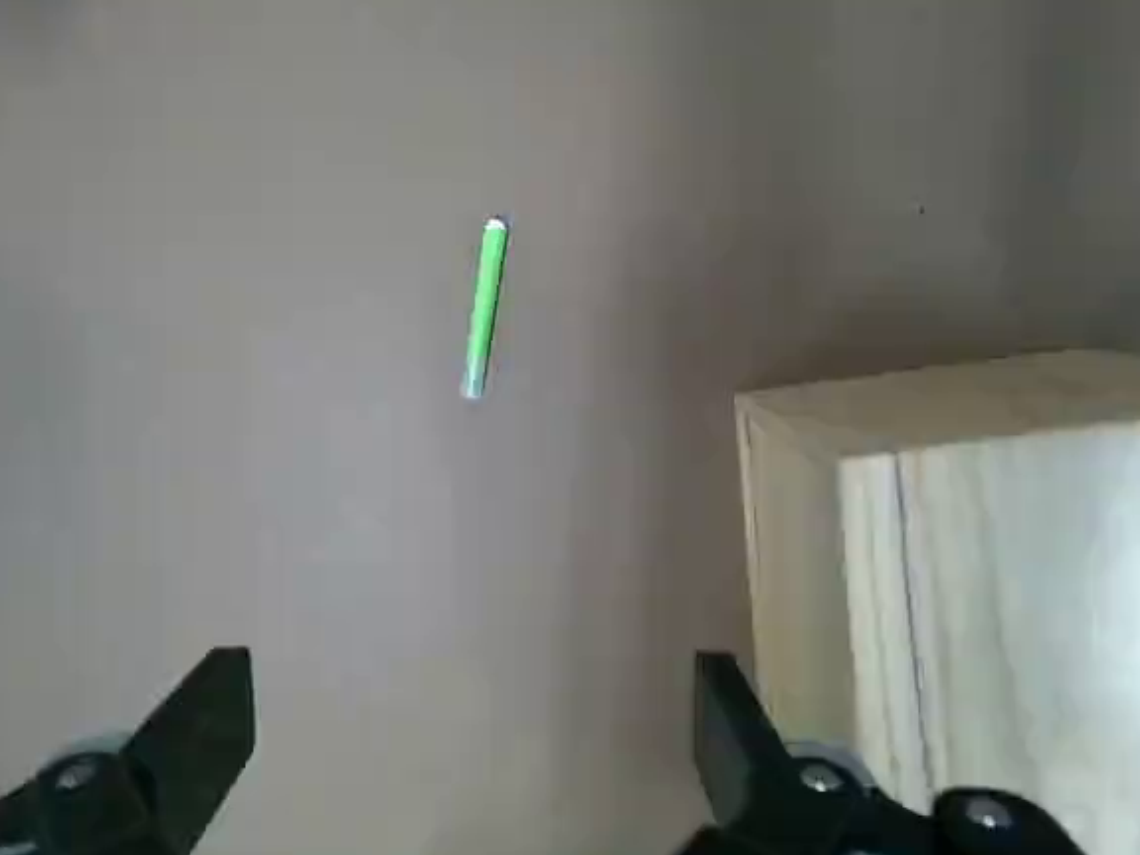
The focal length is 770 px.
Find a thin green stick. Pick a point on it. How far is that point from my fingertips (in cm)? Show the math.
Where the fingertips would meet: pixel (477, 664), depth ≈ 15.6 cm
Thin green stick: pixel (483, 311), depth ≈ 57.5 cm
Forward = object depth - fingertip depth = 57.5 - 15.6 = 41.9 cm
Right of the fingertips ≈ -1.7 cm
Down from the fingertips ≈ -12.8 cm
Total distance = √(forward² + right² + down²) = √(41.9² + (-1.7)² + (-12.8)²) = 43.8 cm
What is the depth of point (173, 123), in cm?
55.8
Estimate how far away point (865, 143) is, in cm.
54.6
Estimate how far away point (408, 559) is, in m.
0.61
